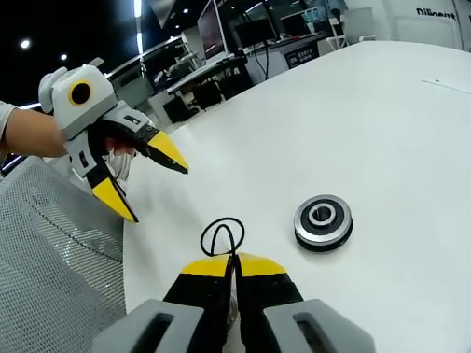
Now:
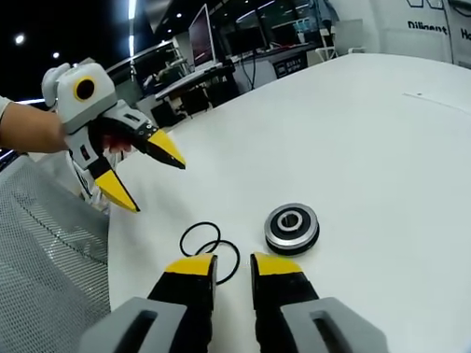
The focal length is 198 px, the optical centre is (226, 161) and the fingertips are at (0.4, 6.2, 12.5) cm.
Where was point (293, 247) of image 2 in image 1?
[325, 243]
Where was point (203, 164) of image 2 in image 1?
[218, 160]
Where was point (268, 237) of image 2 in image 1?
[298, 232]
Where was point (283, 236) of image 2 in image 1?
[315, 231]
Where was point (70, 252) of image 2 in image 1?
[85, 252]
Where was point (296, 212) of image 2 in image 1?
[328, 204]
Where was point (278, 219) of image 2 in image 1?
[309, 213]
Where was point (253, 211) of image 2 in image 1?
[278, 205]
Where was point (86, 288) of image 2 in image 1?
[102, 288]
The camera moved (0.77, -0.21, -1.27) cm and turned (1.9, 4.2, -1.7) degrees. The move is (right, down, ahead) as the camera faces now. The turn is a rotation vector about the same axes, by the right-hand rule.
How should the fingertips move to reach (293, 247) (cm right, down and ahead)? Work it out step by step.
Same point in image 1: (325, 243)
Lens distortion: too large to triangulate
Depth by eye ≈ 12.5 cm
Right of the camera ≈ 4.7 cm
Down from the camera ≈ 6.1 cm
Offset = (right, down, depth) − fingertips = (4.7, 6.1, 12.5) − (0.4, 6.2, 12.5) = (4.3, -0.1, 0.0) cm
Between the fingers? maybe
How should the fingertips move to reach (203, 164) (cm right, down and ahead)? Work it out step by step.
Same point in image 1: (218, 160)
Lens distortion: small
With the camera's turn undone = (218, 160) rotated by (-1.9, -4.2, 1.7) degrees = (203, 166)
Parallax in y = 166 − 164 = 2 px, too small to triangulate
Depth by eye ≈ 30.7 cm
Right of the camera = (x − centre x) × depth ÷ focal length = (203 − 226) × 30.7 ÷ 198 = -3.6 cm
Down from the camera = (y − centre y) × depth ÷ focal length = (164 − 161) × 30.7 ÷ 198 = 0.5 cm
Offset = (right, down, depth) − fingertips = (-3.6, 0.5, 30.7) − (0.4, 6.2, 12.5) = (-4.0, -5.7, 18.2) cm
Between the fingers? no
